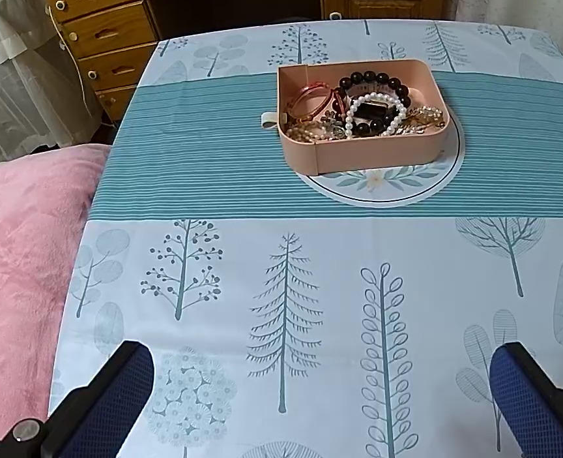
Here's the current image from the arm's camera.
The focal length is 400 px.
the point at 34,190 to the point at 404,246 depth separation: 30 centimetres
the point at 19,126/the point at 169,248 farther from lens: The point at 19,126
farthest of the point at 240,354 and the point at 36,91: The point at 36,91
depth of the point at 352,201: 39 centimetres
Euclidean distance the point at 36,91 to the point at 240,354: 129 centimetres
